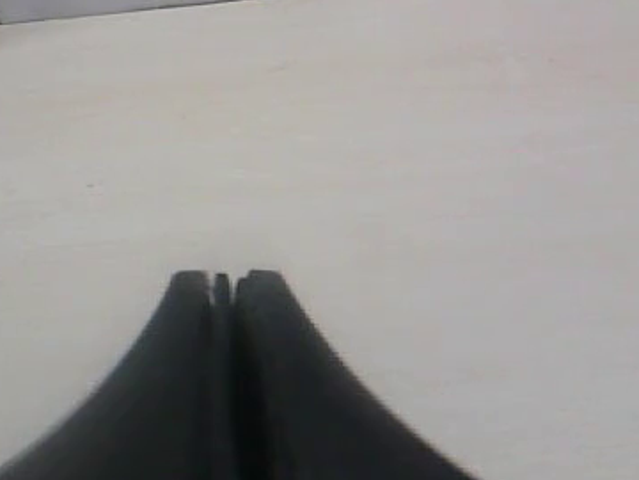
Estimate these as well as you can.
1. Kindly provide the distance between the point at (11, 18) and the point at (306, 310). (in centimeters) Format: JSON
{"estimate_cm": 39.5}
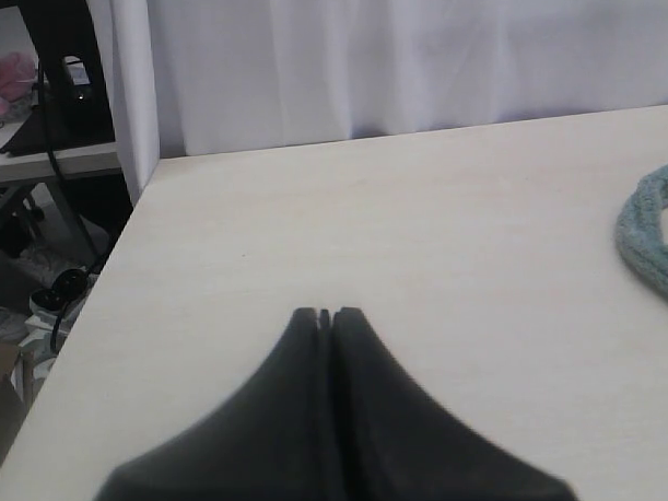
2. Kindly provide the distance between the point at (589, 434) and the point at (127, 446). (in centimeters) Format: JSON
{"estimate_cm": 27.7}
